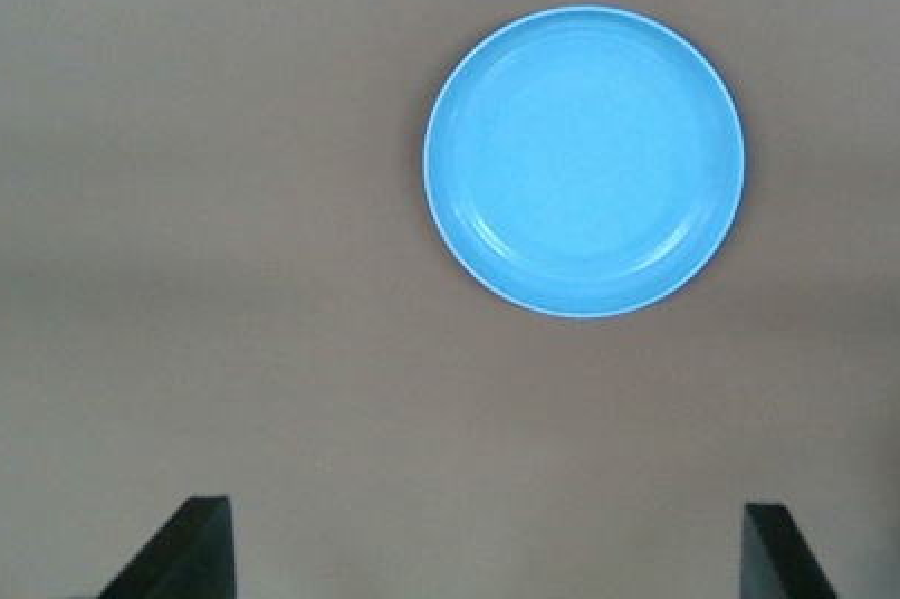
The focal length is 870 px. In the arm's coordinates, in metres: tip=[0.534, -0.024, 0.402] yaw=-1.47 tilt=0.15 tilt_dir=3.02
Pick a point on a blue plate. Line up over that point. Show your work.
Blue plate: at (583, 150)
Where the gripper would land: (548, 142)
Gap right in the image ~ 0.022 m
Gap up in the image ~ -0.006 m
Image right, in the arm's axes = (cos(yaw), sin(yaw)) = (cos(-1.47), sin(-1.47)) = (0.101, -0.995)
Image up, in the arm's axes = (-sin(yaw), cos(yaw)) = (0.995, 0.101)
Move = gap right * image right + gap up * image up = 0.022 * (0.101, -0.995) + (-0.006) * (0.995, 0.101) = (-0.004, -0.022) m
New position = tip + move = (0.534, -0.024) + (-0.004, -0.022) = (0.530, -0.046) m
Distance to move = sqrt((-0.004)**2 + (-0.022)**2) = 0.022 m
Lined up to begin with (within 0.02 m)? 0.022 >= 0.02, so no
